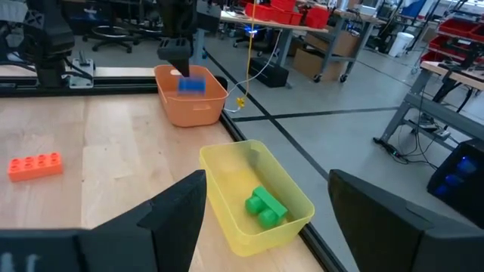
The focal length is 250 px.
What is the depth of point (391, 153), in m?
2.291
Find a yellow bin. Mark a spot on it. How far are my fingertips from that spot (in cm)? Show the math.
Where the fingertips would meet: pixel (267, 179), depth ≈ 10.9 cm
Yellow bin: pixel (228, 166), depth ≈ 46.7 cm
Ahead = object depth - fingertip depth = 46.7 - 10.9 = 35.8 cm
Right of the fingertips ≈ -4.0 cm
Down from the fingertips ≈ 3.7 cm
Total distance = √(ahead² + right² + down²) = √(35.8² + (-4.0)² + 3.7²) = 36.2 cm
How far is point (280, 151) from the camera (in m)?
2.011
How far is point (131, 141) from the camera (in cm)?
49.3
